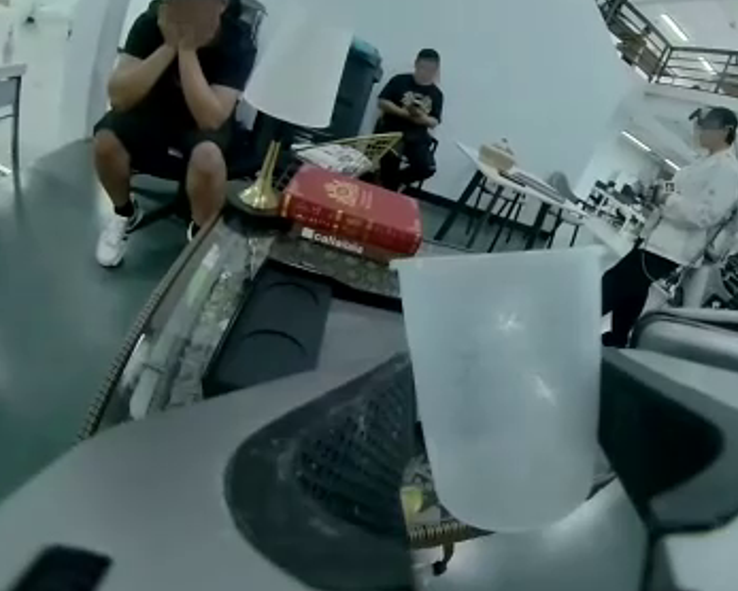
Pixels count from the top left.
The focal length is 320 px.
How far away does the black tray seen at (266, 322) sit from the point where this was shot? Use metres. Answer: The camera's distance to the black tray seen at (266, 322) comes out to 0.429 m.
How far away does the spot at (409, 381) sit from the point where this was shot? Use metres. Answer: The camera's distance to the spot at (409, 381) comes out to 0.092 m.
How far away does the translucent white cup seen at (502, 379) sit from the point where this was shot? Use metres. Answer: The camera's distance to the translucent white cup seen at (502, 379) comes out to 0.079 m.
How far away does the spot at (432, 124) sit from the point where this was shot? Use metres. Answer: The camera's distance to the spot at (432, 124) comes out to 2.222 m.
How far away does the spot at (400, 7) sit from the point where this was shot? Use metres. Answer: The camera's distance to the spot at (400, 7) comes out to 1.849 m.
How far away does the spot at (232, 54) sit from the point where this was shot? Use metres. Answer: The camera's distance to the spot at (232, 54) comes out to 0.931 m.
For the spot at (573, 479) and the spot at (405, 26), whose distance to the camera is larger? Answer: Between the spot at (573, 479) and the spot at (405, 26), the greater distance from the camera belongs to the spot at (405, 26).
